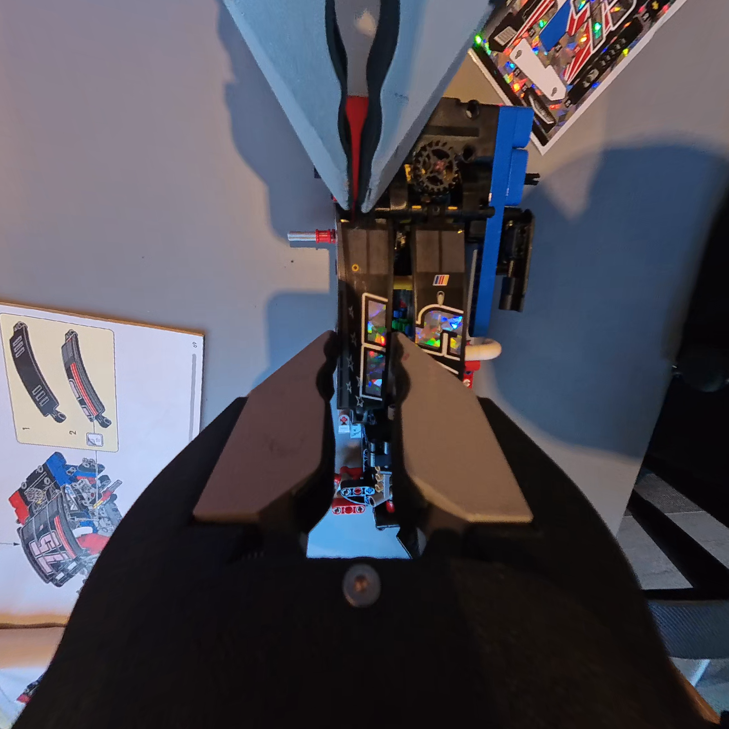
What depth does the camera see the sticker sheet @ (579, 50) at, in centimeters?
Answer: 17 cm
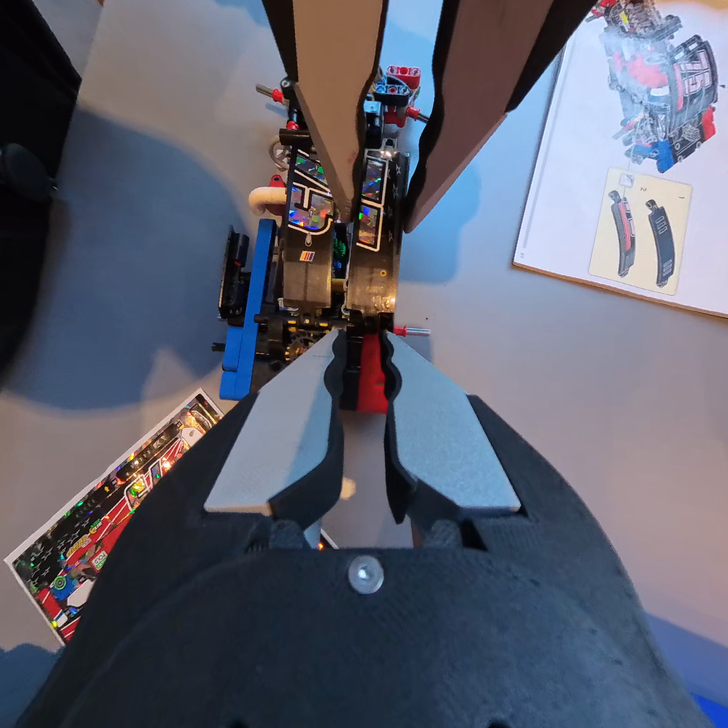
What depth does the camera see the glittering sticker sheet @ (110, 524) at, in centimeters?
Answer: 20 cm
